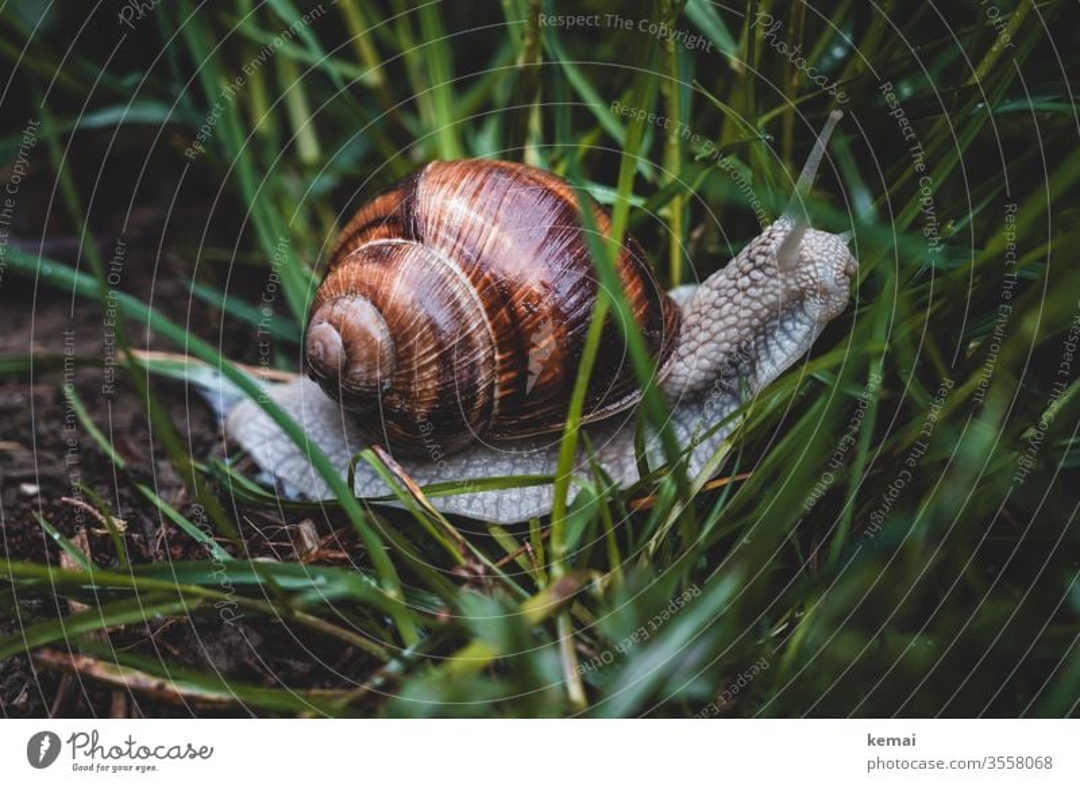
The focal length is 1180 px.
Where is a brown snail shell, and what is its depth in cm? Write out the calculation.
Pixel: (475, 308)
Edges: (308, 327), (662, 292)
Apparent size = sqrt((662 - 308)^2 + (327 - 292)^2) = 356 px
Physical size: about 4.0 cm
Distance = focal length * physical size / apparent size = 1180 * 4.0 / 356 = 13.3 cm
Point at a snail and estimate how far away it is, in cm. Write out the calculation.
Pixel: (512, 339)
Edges: (226, 420), (852, 280)
Apparent size = sqrt((852 - 226)^2 + (420 - 280)^2) = 641 px
Physical size: about 7.2 cm
Distance = focal length * physical size / apparent size = 1180 * 7.2 / 641 = 13.3 cm
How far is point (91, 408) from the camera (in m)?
0.15
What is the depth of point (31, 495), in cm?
13.4
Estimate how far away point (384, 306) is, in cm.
13.2
